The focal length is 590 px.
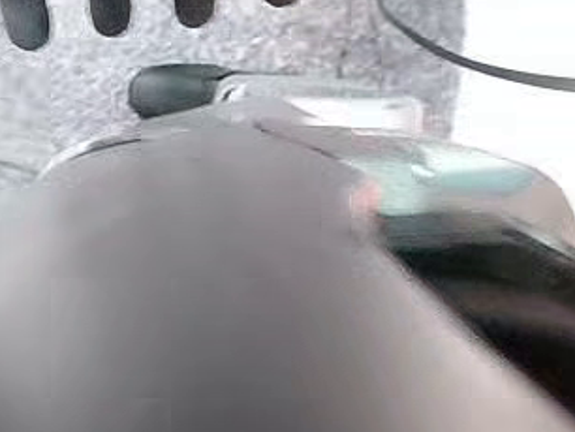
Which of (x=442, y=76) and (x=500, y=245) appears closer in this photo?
(x=500, y=245)

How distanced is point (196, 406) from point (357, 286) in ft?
0.13

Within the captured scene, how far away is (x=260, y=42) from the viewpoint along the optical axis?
634 millimetres

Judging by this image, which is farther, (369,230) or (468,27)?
(468,27)

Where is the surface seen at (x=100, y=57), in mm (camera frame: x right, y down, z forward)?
(-199, -171, 606)

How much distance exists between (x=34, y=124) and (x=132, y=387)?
60.1 cm

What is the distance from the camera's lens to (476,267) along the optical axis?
13.6cm

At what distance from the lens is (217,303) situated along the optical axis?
9.7 cm

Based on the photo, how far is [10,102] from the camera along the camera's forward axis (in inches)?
23.46

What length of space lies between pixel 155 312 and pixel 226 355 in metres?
0.01

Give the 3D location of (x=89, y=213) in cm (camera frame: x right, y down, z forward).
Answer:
(-3.8, 0.0, 11.0)

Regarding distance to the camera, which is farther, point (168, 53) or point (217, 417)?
point (168, 53)

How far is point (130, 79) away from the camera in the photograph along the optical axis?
61.7cm

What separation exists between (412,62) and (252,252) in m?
0.59

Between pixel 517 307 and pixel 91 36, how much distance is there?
1.903 feet

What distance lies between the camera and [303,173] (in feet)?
0.47

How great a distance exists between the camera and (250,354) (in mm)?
90

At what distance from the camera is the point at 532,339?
0.11m

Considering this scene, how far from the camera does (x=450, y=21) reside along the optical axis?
0.66 m

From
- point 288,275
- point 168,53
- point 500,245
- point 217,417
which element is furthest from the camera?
point 168,53

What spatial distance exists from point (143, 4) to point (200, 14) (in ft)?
1.51

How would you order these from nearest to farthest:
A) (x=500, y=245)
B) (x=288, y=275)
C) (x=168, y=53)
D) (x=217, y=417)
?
1. (x=217, y=417)
2. (x=288, y=275)
3. (x=500, y=245)
4. (x=168, y=53)

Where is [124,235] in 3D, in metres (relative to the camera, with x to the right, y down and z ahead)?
(-0.029, 0.004, 0.106)
